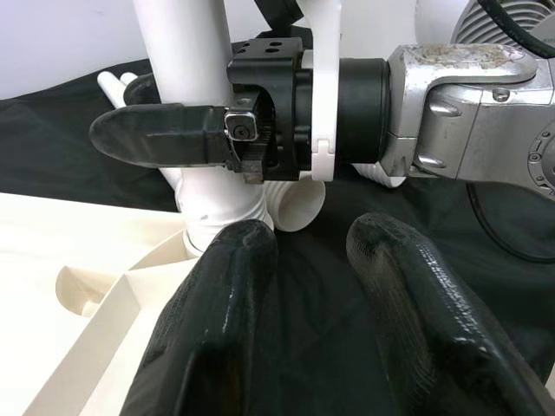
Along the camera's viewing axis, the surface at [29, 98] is 0.48 meters out.
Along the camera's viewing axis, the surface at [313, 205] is 0.26 meters out.
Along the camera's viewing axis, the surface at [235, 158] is 0.14 meters out.
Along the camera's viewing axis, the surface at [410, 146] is 0.14 meters out.
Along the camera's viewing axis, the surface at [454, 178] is 0.14 meters out.
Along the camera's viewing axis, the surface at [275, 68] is 0.14 meters out.
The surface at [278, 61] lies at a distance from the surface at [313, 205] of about 0.13 meters.
